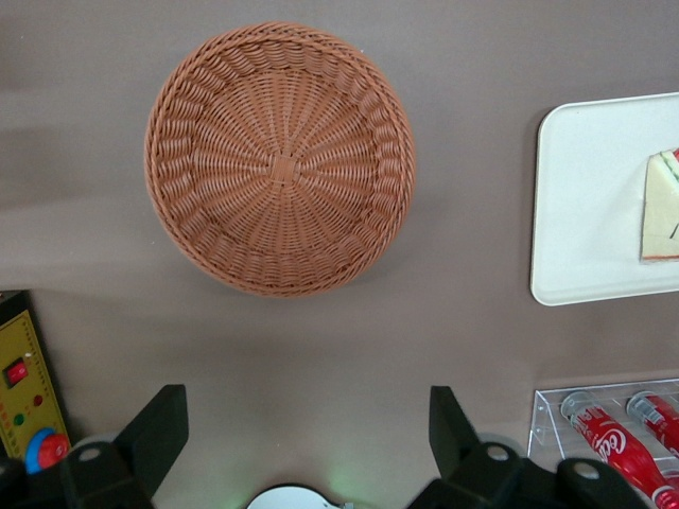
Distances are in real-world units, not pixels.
Distance between the spot at [642, 245] and the spot at [209, 288] please
Answer:
around 23 in
How much more depth does the spot at [384, 401] have than the spot at [437, 113]?
Answer:
around 5 in
From where this photo was taken, how far away is the spot at [642, 245]?
Answer:
around 22 in
What's the length of the vector from the spot at [384, 401] to the spot at [303, 248]?
Answer:
around 11 in
